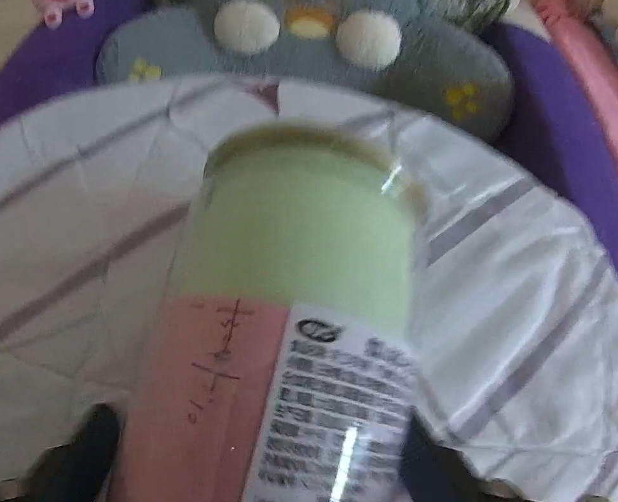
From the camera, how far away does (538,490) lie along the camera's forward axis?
110 mm

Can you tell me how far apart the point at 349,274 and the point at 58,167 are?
153 mm

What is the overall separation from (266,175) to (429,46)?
0.545m

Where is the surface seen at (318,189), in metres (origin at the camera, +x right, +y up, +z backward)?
(0.002, 0.013, -0.083)

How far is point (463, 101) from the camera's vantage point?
51.0cm

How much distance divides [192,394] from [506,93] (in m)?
0.576

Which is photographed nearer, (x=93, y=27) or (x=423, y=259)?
(x=423, y=259)

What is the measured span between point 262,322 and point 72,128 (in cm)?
16.5

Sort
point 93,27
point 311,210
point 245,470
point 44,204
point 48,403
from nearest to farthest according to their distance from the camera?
point 245,470 < point 311,210 < point 48,403 < point 44,204 < point 93,27

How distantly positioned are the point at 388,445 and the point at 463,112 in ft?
1.810

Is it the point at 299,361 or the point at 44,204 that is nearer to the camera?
the point at 299,361

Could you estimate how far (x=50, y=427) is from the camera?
0.347ft

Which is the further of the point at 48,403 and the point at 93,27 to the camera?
the point at 93,27

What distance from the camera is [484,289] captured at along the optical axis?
14.4 cm

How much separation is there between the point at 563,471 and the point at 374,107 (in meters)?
0.183

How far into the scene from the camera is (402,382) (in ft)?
0.247

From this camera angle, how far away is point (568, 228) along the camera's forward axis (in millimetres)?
165

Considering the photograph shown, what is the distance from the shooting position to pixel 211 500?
0.179 ft

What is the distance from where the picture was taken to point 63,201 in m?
0.146

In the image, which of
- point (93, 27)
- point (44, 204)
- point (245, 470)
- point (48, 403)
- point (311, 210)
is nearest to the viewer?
point (245, 470)

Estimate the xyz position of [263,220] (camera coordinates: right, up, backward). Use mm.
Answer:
(-9, 6, -80)

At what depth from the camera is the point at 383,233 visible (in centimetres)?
8.4

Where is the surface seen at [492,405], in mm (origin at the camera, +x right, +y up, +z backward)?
(69, -53, -124)
